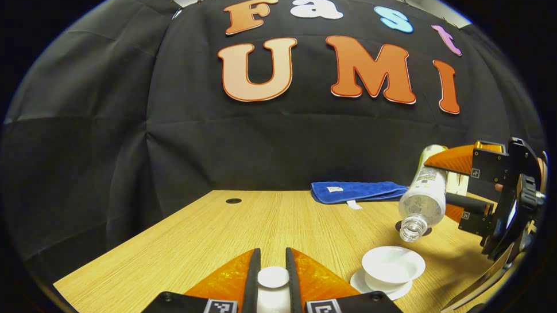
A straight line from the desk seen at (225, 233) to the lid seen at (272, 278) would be 31.4 cm long.
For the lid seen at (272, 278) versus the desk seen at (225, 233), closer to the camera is the lid.
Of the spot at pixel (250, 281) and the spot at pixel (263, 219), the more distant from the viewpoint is the spot at pixel (263, 219).
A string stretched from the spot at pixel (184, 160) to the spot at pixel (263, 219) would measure 42.9 cm.
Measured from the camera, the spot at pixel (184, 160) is 66.3 cm away.
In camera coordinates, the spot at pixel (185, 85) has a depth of 61.9 cm.
